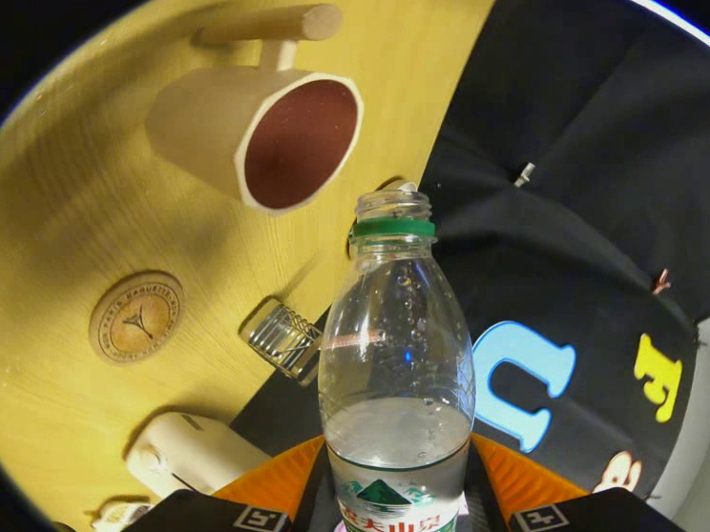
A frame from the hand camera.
From where the camera is, is the bottle at pixel <396, 370> the more distant one compared to the surface at <444, 258>? True or false? -> false
How far does the surface at <474, 331> lie from the point of view of this shot? Roughly is fine. -> It's about 663mm away.
Depth-wise, which is further back, the coaster at pixel <136, 317> or the surface at <549, 310>? -> The farther one is the surface at <549, 310>.
what depth is the surface at <278, 468> at
Roughly is fine. -> 95mm or so.
camera to the surface at <610, 200> distance pls
Roughly is fine. -> It's about 726mm away.
What is the distance between the camera and the surface at <577, 351>? Roughly is fine. -> I'd estimate 647mm.
I need to know if the surface at <613, 416> is closer than 300mm to the camera. True or false? -> false
Please estimate how far the coaster at pixel <136, 317> lies from the bottle at pixel <396, 370>. Roughly is fine. -> About 220mm.
